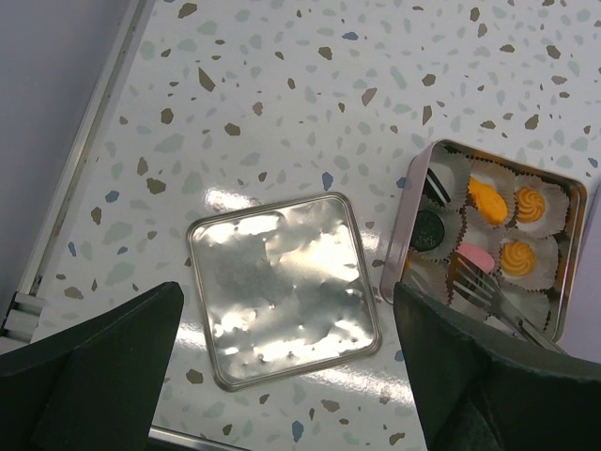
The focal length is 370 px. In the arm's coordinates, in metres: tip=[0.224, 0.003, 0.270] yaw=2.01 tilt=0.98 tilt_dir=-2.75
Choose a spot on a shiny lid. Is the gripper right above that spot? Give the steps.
Shiny lid: at (283, 287)
Spot straight below the gripper: (280, 282)
Error right in the picture ~ 0.002 m
Error up in the picture ~ -0.004 m
Picture right, in the arm's axes = (cos(yaw), sin(yaw)) = (cos(2.01), sin(2.01)) = (-0.425, 0.905)
Picture up, in the arm's axes = (-sin(yaw), cos(yaw)) = (-0.905, -0.425)
Move = error right * picture right + error up * picture up = 0.002 * (-0.425, 0.905) + (-0.004) * (-0.905, -0.425) = (0.003, 0.004) m
Goal = tip + move = (0.224, 0.003) + (0.003, 0.004) = (0.227, 0.007) m
Length of the move = sqrt(0.003**2 + 0.004**2) = 0.005 m
Lined up (within 0.02 m)? 0.005 < 0.02, so yes
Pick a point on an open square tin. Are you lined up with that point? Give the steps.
Open square tin: at (399, 244)
Spot straight below the gripper: (280, 282)
Error right in the picture ~ 0.125 m
Error up in the picture ~ 0.040 m
Picture right, in the arm's axes = (cos(yaw), sin(yaw)) = (cos(2.01), sin(2.01)) = (-0.425, 0.905)
Picture up, in the arm's axes = (-sin(yaw), cos(yaw)) = (-0.905, -0.425)
Move = error right * picture right + error up * picture up = 0.125 * (-0.425, 0.905) + 0.040 * (-0.905, -0.425) = (-0.089, 0.096) m
Goal = tip + move = (0.224, 0.003) + (-0.089, 0.096) = (0.135, 0.099) m
Length of the move = sqrt((-0.089)**2 + 0.096**2) = 0.131 m
Lined up (within 0.02 m)? 0.131 >= 0.02, so no
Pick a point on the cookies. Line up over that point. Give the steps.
Cookies: at (487, 199)
Spot straight below the gripper: (280, 282)
Error right in the picture ~ 0.229 m
Error up in the picture ~ 0.091 m
Picture right, in the arm's axes = (cos(yaw), sin(yaw)) = (cos(2.01), sin(2.01)) = (-0.425, 0.905)
Picture up, in the arm's axes = (-sin(yaw), cos(yaw)) = (-0.905, -0.425)
Move = error right * picture right + error up * picture up = 0.229 * (-0.425, 0.905) + 0.091 * (-0.905, -0.425) = (-0.180, 0.169) m
Goal = tip + move = (0.224, 0.003) + (-0.180, 0.169) = (0.044, 0.172) m
Length of the move = sqrt((-0.180)**2 + 0.169**2) = 0.247 m
Lined up before the move (within 0.02 m)? 0.247 >= 0.02, so no
